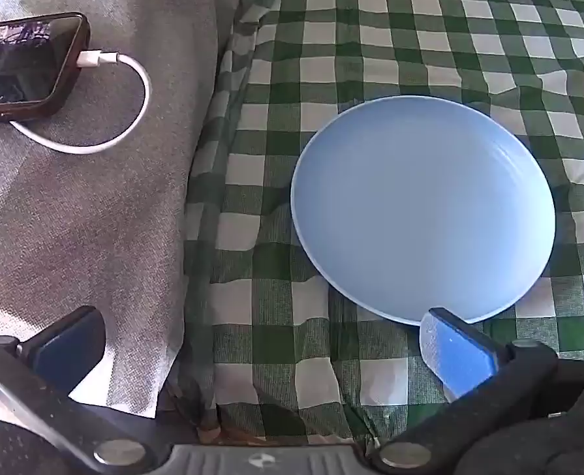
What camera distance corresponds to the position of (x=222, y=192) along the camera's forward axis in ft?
1.200

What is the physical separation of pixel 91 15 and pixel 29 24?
4.4cm

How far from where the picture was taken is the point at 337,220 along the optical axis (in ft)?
1.155

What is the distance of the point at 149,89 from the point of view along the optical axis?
9.26 inches

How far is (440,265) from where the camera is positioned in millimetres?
336

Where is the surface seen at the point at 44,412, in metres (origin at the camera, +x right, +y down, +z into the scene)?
(-0.040, 0.030, 0.069)

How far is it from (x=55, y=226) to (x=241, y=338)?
5.63 inches

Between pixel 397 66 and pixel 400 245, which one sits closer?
pixel 400 245

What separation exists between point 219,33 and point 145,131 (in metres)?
0.182

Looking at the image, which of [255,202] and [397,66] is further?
[397,66]

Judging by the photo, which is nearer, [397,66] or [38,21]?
[38,21]

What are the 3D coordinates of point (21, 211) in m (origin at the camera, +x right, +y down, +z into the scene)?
(-0.133, -0.011, 0.214)

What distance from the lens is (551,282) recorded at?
0.328 meters

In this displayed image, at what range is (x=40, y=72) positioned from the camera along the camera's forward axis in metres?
0.226

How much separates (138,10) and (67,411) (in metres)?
0.292

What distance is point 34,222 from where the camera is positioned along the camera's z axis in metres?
0.216

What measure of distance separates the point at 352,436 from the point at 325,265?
0.115 metres

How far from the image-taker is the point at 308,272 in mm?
340

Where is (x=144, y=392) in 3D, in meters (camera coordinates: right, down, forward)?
(-0.075, 0.081, 0.234)

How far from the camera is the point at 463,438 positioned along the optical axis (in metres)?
0.068

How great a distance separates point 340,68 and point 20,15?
11.30 inches

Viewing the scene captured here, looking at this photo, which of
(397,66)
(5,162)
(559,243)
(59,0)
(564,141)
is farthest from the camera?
(397,66)

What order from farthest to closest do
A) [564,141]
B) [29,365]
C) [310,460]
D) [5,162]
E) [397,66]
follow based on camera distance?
[397,66] → [564,141] → [5,162] → [29,365] → [310,460]
